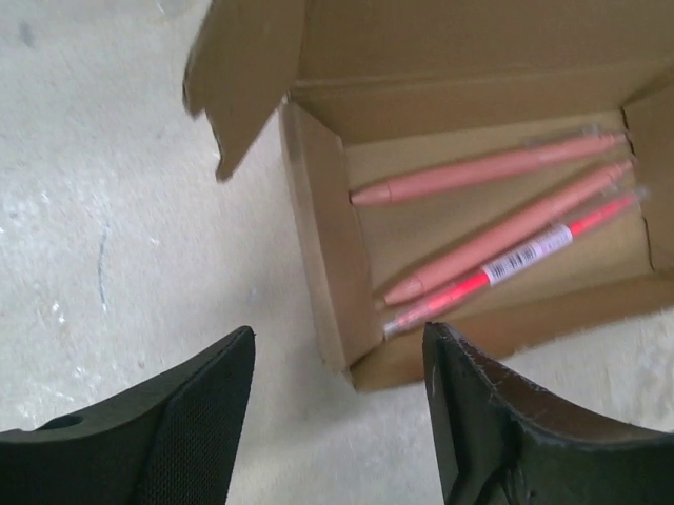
Seen from the camera, the spot at pixel <576, 328> lies at a depth of 17.8 cm.
Along the camera's viewing axis, the spot at pixel <647, 122> is 20.8 cm out.
The range from the camera to the spot at pixel <397, 45> is 13.7 cm.
